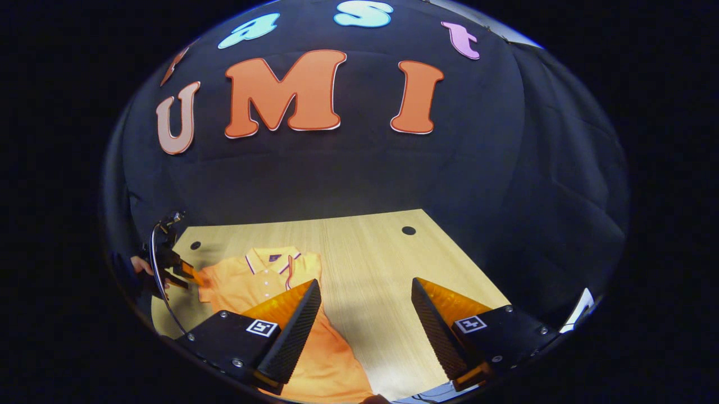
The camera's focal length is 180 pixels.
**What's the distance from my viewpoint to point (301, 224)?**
64.2 cm

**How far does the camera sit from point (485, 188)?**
69.9 cm

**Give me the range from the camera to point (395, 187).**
65.2 cm

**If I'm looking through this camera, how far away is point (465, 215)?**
79.7 cm

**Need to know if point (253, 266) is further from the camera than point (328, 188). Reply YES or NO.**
NO

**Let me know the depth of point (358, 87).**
39.5 cm

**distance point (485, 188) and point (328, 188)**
70.7 cm

